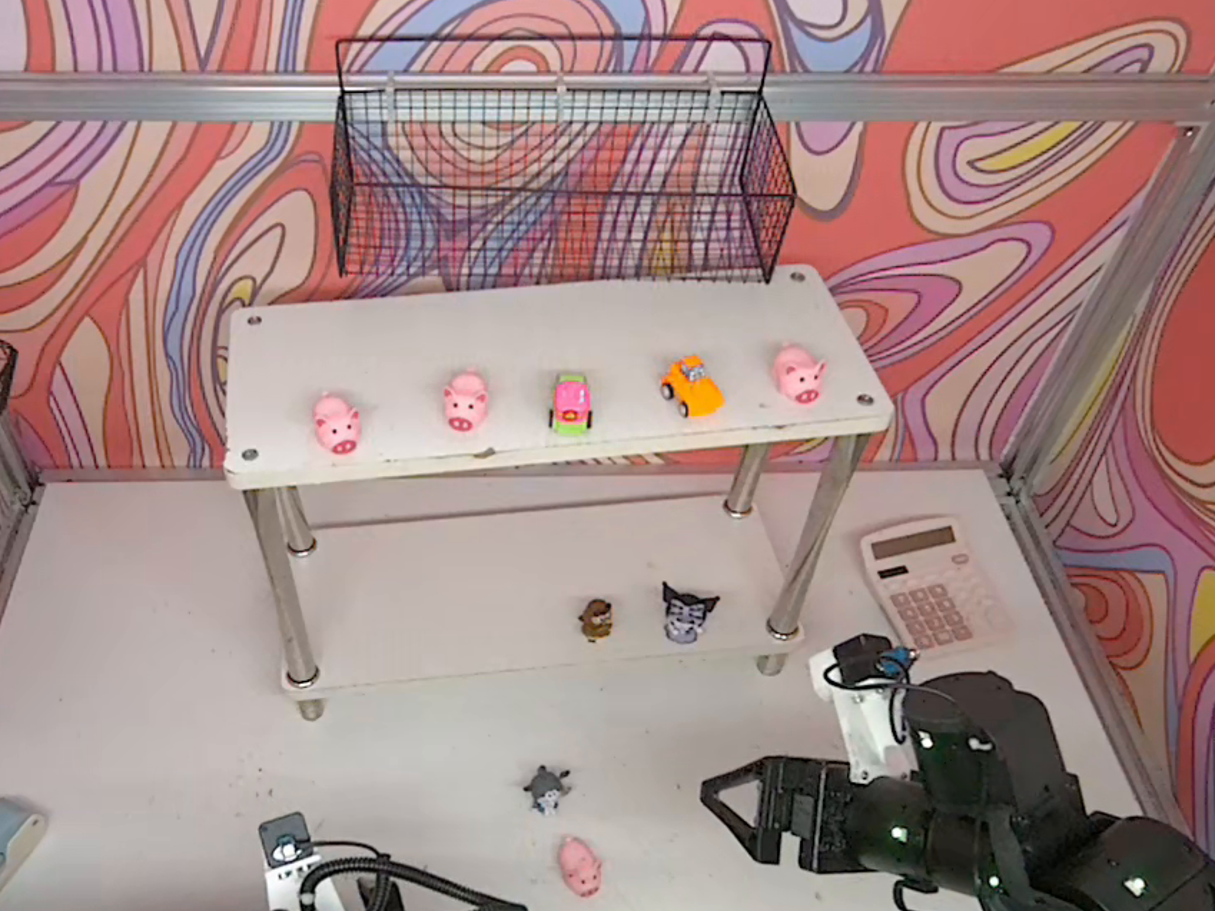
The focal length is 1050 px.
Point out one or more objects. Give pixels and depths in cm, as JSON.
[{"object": "orange toy car", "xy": [684, 385], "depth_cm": 77.7}, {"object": "dark purple figure toy", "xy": [686, 612], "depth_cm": 95.9}, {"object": "pink green toy car", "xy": [570, 414], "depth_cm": 74.9}, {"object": "pink white calculator", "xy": [930, 585], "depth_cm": 110.4}]
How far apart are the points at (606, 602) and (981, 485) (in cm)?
54.6
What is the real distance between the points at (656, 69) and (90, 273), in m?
0.585
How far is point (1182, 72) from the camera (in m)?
0.916
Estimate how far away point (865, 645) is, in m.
0.661
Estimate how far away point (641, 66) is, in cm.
92.5
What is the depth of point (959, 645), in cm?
107.1
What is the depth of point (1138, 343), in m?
1.065
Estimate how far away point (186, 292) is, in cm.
108.7
